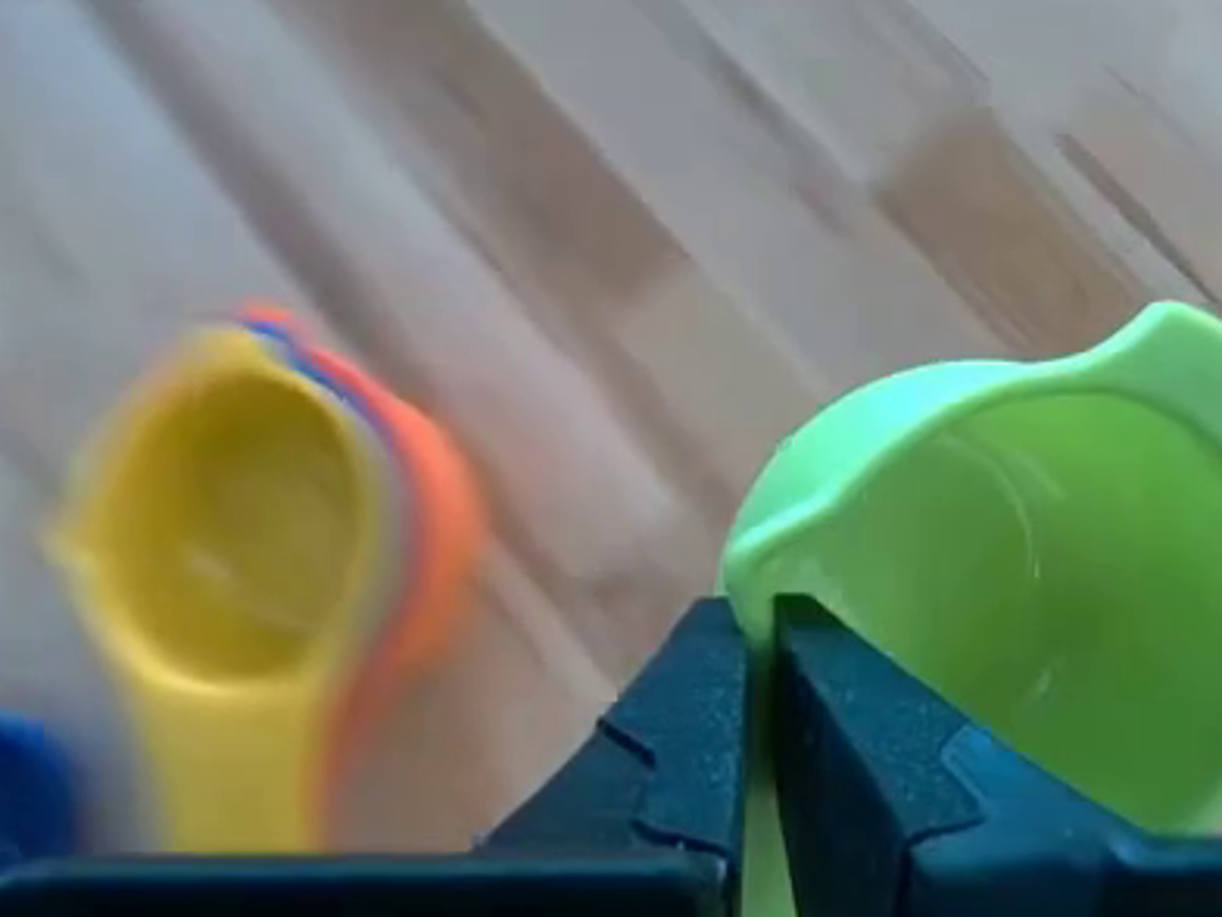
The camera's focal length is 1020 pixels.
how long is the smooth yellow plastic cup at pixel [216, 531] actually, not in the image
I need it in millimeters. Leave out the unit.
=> 99
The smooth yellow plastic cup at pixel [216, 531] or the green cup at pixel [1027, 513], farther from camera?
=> smooth yellow plastic cup
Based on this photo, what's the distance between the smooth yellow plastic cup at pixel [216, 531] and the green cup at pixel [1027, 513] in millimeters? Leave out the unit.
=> 187
